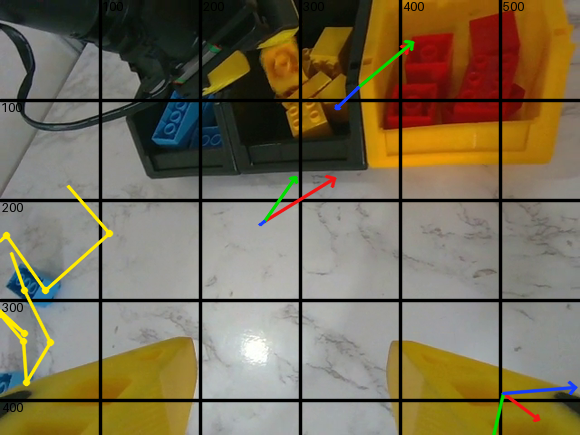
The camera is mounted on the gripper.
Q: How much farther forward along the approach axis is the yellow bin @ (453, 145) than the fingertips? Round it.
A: 18 cm
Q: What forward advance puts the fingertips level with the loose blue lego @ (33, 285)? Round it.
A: 26 cm
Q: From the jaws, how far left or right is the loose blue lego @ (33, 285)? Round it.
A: Left: 30 cm
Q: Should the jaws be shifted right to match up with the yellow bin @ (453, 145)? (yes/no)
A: Yes
